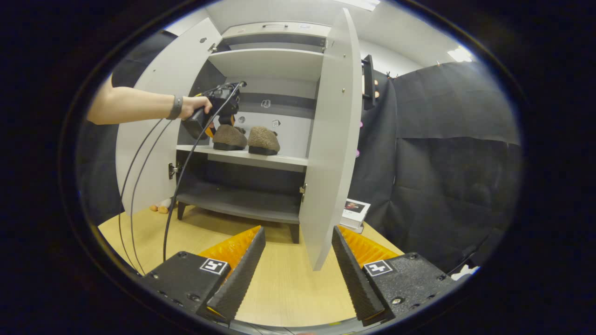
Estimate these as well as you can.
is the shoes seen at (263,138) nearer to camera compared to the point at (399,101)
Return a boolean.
true
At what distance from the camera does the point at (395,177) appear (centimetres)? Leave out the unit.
97.4
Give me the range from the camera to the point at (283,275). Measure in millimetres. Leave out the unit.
288
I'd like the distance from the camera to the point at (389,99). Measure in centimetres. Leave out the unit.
89.5
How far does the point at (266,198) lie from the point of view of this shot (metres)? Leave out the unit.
0.543
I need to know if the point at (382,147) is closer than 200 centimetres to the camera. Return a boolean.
true
